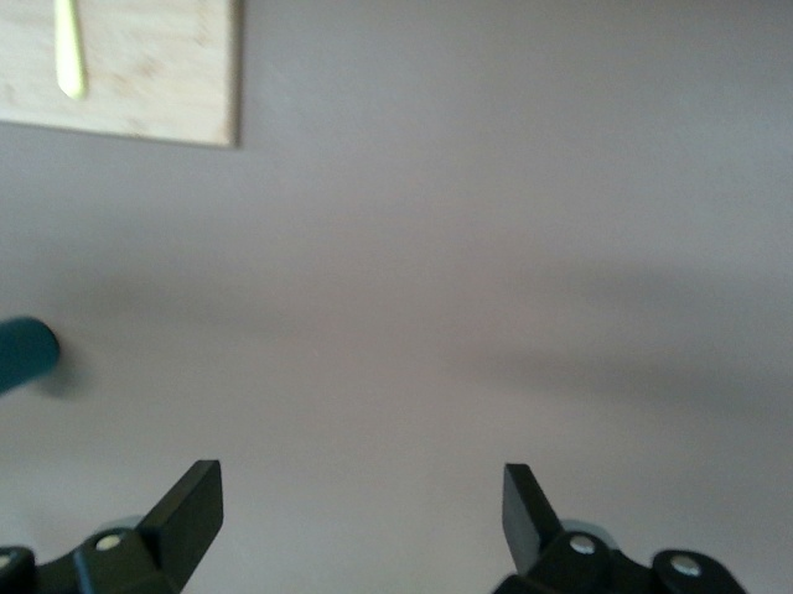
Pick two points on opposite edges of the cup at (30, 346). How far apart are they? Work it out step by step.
Actual span ≈ 7.3 cm
Opposite edges: (30, 317), (30, 380)
Span in the image = 380 - 317 = 63 px
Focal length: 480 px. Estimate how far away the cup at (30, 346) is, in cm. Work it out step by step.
Depth = focal length · actual span / span in the image = 480 · 7.3 / 63 = 55.6 cm
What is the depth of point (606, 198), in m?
0.430
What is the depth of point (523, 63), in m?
0.413
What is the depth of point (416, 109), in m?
0.436
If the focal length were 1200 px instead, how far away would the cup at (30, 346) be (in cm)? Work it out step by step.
Depth = focal length · actual span / span in the image = 1200 · 7.3 / 63 = 139.0 cm
